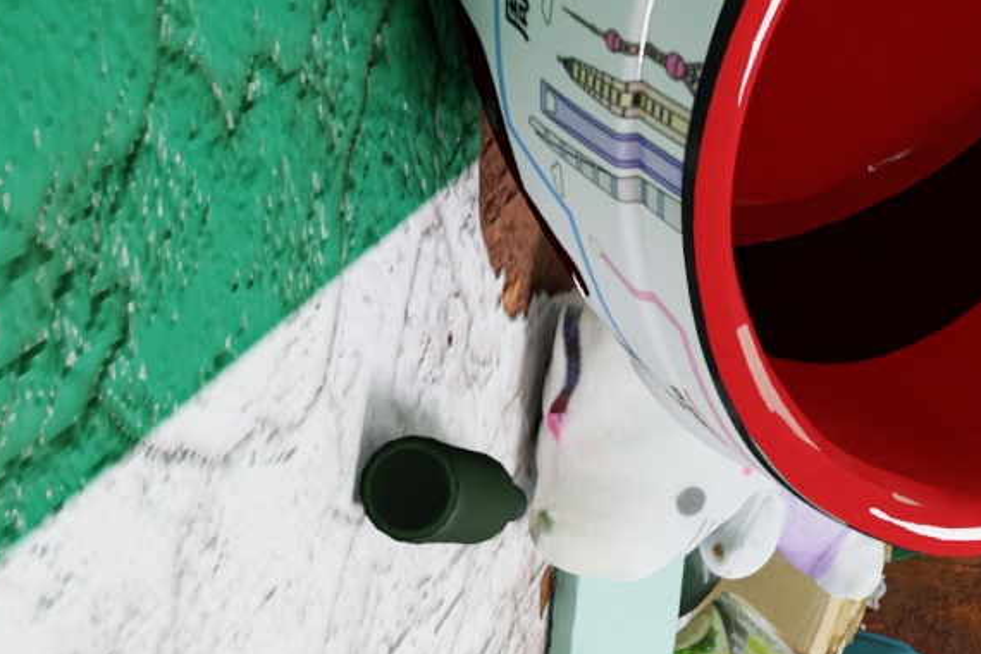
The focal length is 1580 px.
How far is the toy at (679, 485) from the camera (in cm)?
70.2
